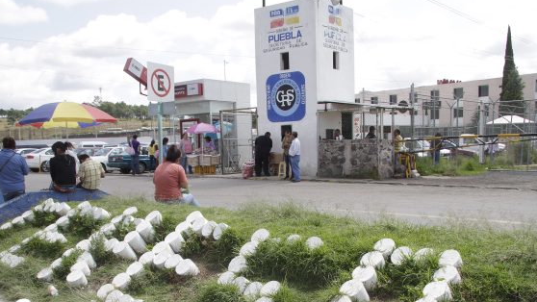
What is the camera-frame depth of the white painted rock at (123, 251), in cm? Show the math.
Edges: (112, 247), (137, 257)
Real size parallel to the image plane: about 31.4 cm
Size in the image = sqrt((137 - 112)^2 + (257 - 247)^2) = 27 px
Focal length: about 520 px
Depth = focal length * real size / size in the image = 520 * 31.4 / 27 = 604.7 cm
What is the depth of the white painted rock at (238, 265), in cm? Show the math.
Edges: (227, 267), (247, 267)
Real size parallel to the image plane: about 20.0 cm
Size in the image = 247 - 227 = 20 px
Depth = focal length * real size / size in the image = 520 * 20.0 / 20 = 520.0 cm
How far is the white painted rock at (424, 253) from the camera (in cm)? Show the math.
Edges: (413, 259), (433, 249)
Real size parallel to the image plane: about 18.8 cm
Size in the image = sqrt((433 - 413)^2 + (259 - 249)^2) = 22 px
Depth = focal length * real size / size in the image = 520 * 18.8 / 22 = 444.4 cm
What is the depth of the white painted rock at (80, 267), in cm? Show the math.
Edges: (70, 269), (90, 269)
Real size parallel to the image plane: about 24.3 cm
Size in the image = 90 - 70 = 20 px
Depth = focal length * real size / size in the image = 520 * 24.3 / 20 = 631.8 cm
